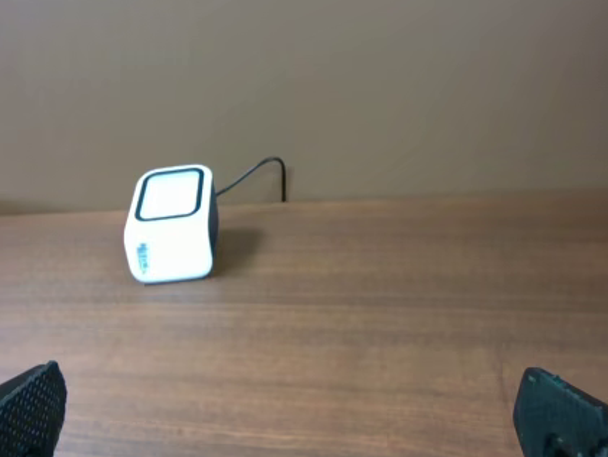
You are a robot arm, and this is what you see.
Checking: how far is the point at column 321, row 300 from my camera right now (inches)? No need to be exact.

17

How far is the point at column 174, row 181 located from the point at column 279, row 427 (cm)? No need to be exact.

31

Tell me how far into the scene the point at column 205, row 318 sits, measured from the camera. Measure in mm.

434

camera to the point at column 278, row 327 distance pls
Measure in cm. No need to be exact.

41

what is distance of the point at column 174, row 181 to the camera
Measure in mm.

532

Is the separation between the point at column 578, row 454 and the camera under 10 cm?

Yes

